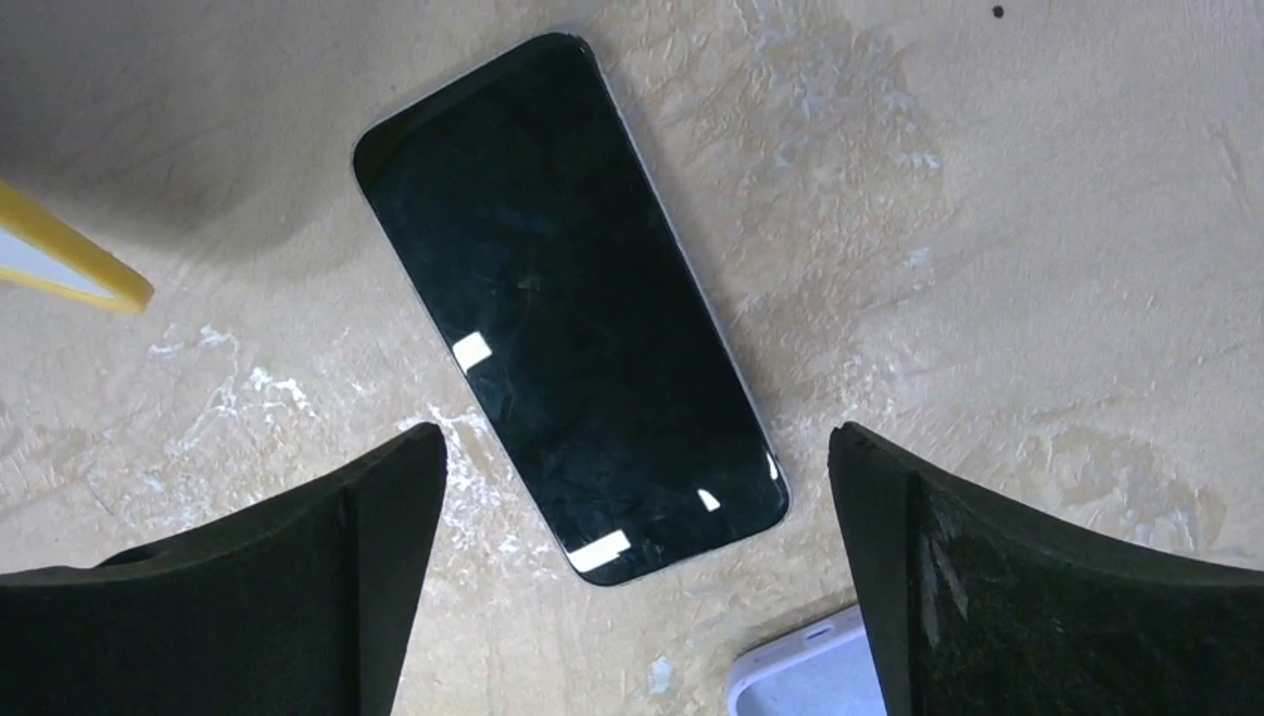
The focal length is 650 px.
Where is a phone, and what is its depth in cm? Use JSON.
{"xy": [567, 300], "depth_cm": 17.8}
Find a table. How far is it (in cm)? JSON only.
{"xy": [1045, 224], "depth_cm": 16.8}
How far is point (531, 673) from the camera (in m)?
0.23
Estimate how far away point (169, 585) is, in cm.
6.2
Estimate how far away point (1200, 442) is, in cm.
18.4
